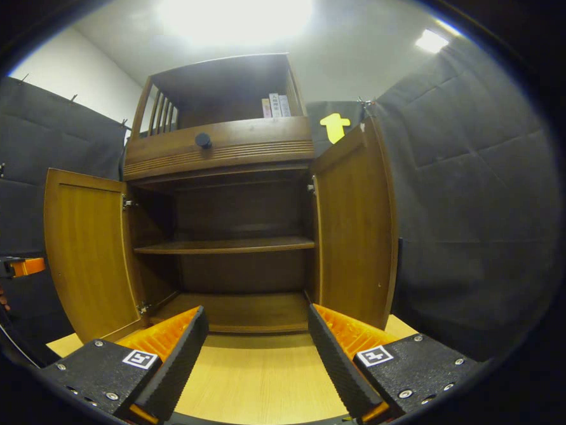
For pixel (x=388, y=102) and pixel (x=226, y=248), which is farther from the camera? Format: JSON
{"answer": "pixel (x=388, y=102)"}
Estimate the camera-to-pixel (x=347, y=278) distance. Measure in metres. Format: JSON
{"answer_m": 0.364}
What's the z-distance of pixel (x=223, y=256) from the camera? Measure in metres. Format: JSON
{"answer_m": 0.846}
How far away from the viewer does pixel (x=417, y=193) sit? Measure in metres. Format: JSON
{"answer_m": 0.837}
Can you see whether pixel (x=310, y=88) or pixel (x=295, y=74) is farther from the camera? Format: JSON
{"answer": "pixel (x=310, y=88)"}
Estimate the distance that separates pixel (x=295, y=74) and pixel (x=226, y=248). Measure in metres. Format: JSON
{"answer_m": 0.713}
